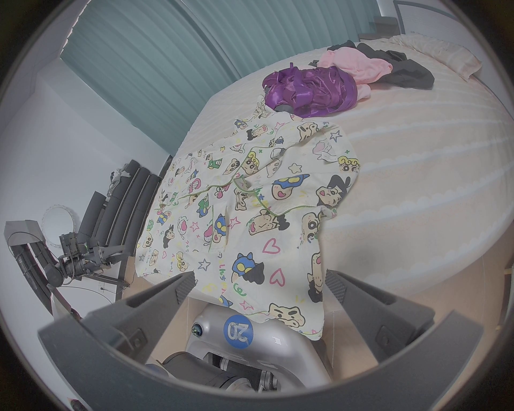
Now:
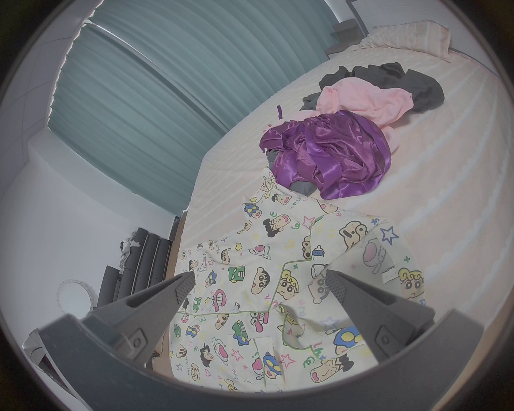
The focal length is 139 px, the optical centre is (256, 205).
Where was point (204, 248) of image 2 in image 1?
[193, 155]
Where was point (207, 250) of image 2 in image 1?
[195, 156]
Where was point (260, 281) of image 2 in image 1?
[231, 167]
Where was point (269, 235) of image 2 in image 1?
[248, 139]
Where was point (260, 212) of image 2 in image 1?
[247, 125]
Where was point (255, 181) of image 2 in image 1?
[251, 110]
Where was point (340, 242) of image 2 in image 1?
[297, 134]
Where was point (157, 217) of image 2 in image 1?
[151, 153]
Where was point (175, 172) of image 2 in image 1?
[178, 110]
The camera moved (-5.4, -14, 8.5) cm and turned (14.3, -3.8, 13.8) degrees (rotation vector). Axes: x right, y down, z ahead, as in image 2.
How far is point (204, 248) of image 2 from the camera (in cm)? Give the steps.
In image 1: (193, 155)
Lens distortion: too large to triangulate
Estimated depth ≈ 41.6 cm
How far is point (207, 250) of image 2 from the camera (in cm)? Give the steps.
In image 1: (195, 156)
Lens distortion: too large to triangulate
Estimated depth ≈ 40.2 cm
